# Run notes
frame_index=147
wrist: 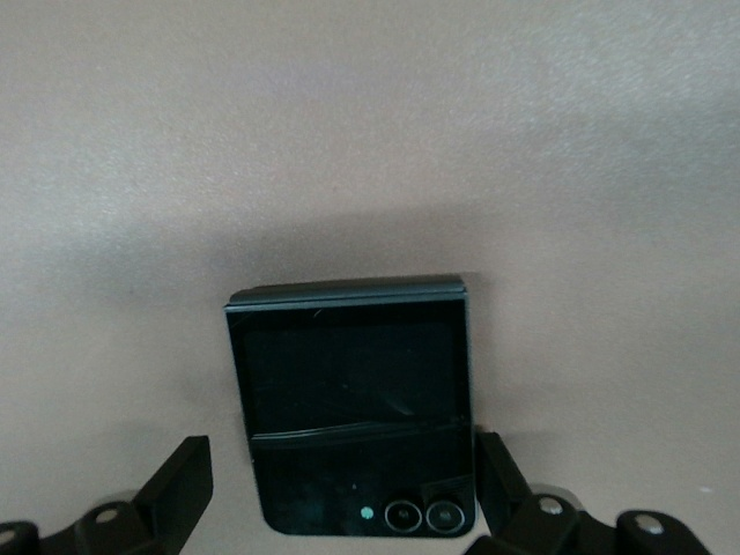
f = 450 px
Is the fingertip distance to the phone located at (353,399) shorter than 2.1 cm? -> no
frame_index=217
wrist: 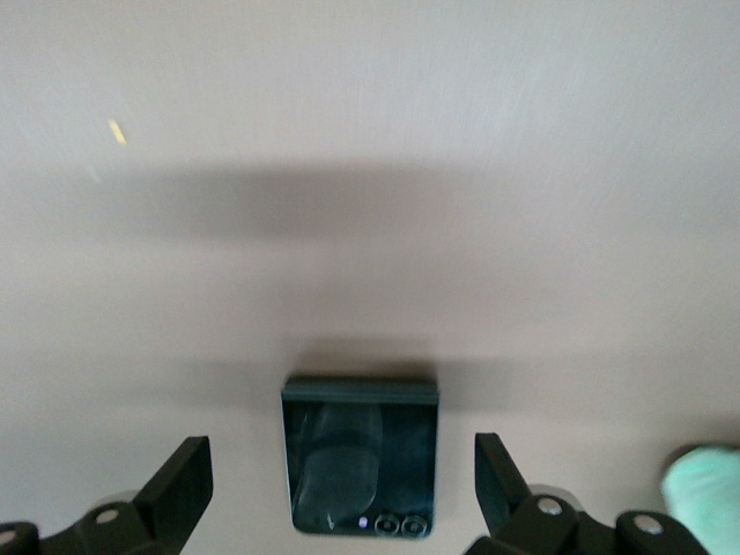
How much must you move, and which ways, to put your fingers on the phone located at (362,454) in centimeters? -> right: 0.6 cm / down: 2.8 cm / forward: 4.2 cm
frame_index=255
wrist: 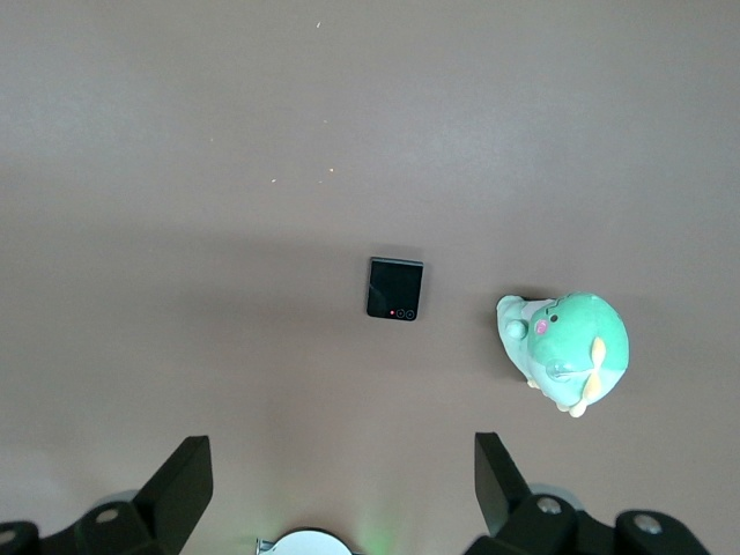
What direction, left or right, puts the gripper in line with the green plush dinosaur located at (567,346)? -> right
